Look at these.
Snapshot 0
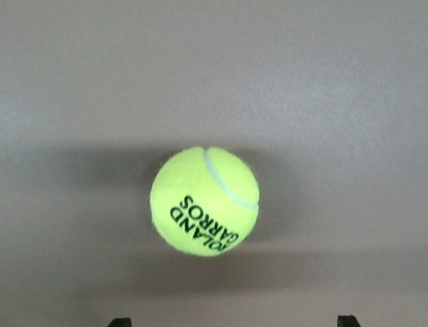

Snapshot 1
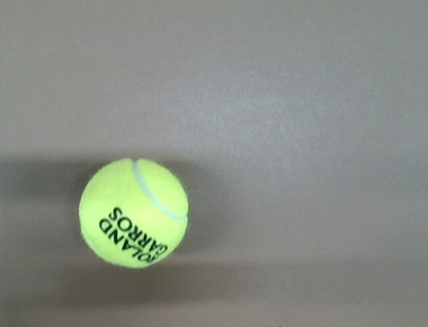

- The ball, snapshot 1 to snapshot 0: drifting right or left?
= right
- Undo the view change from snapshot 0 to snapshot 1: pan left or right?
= left
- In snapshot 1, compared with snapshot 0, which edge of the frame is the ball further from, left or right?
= right
